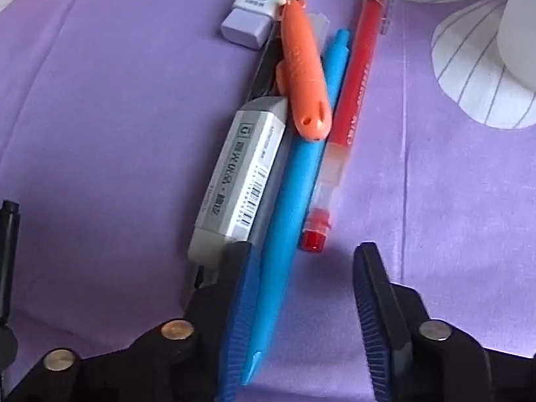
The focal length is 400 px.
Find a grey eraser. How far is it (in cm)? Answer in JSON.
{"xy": [240, 181], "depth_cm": 13.0}
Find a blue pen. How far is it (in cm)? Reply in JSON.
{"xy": [292, 201], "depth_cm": 13.4}
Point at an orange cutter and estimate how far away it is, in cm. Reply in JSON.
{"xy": [302, 70], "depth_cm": 14.3}
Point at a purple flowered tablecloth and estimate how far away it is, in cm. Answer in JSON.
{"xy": [474, 201], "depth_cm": 13.7}
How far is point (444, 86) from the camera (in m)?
0.160
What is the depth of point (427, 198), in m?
0.139
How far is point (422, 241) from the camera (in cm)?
13.3
